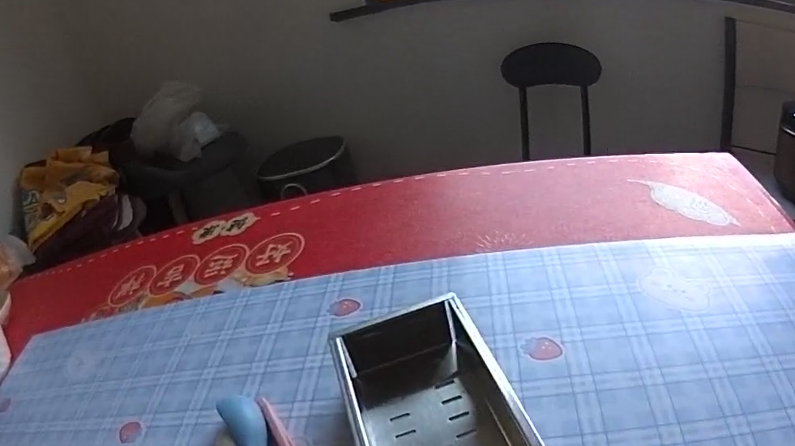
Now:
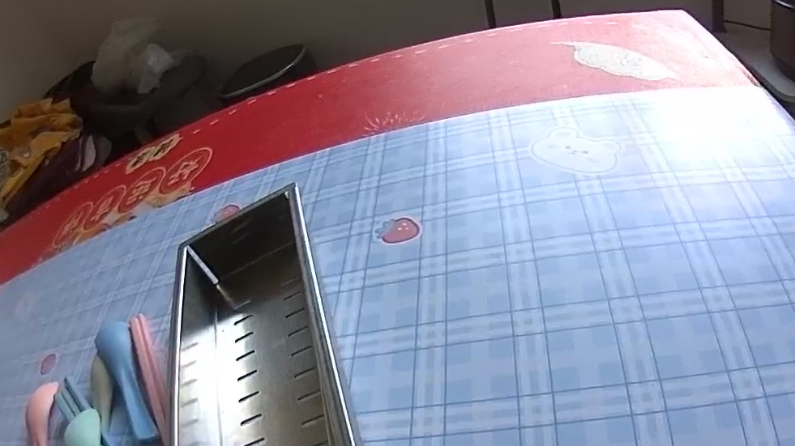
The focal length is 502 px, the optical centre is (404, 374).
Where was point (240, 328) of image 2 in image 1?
[398, 425]
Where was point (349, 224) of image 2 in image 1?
[492, 337]
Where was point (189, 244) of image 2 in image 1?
[340, 334]
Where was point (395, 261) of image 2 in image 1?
[547, 376]
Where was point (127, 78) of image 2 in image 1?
[169, 142]
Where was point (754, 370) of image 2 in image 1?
out of view
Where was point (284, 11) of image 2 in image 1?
[328, 101]
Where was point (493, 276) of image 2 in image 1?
[636, 396]
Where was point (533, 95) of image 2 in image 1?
[627, 233]
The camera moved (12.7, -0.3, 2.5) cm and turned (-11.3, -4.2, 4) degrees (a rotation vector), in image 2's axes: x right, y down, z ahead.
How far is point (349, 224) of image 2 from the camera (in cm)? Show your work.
Same point in image 1: (492, 337)
Lens distortion: small
Corrected for the turn = (492, 337) rotated by (11.3, 4.2, -4) degrees = (528, 225)
Disparity in x = 528 - 349 = 179 px
Pixels from centre = 528 - 404 = 124 px
Depth = (focal length * move right - pixels from centre * move ahead) / disparity = (502 * 12.7 - 124 * 2.5) / 179 = (6375.4 - 310) / 179 = 6065.4 / 179 = 33.9 cm
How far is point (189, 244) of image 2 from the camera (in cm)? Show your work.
Same point in image 1: (340, 334)
Lens distortion: too large to triangulate
Estimated depth: about 32.1 cm
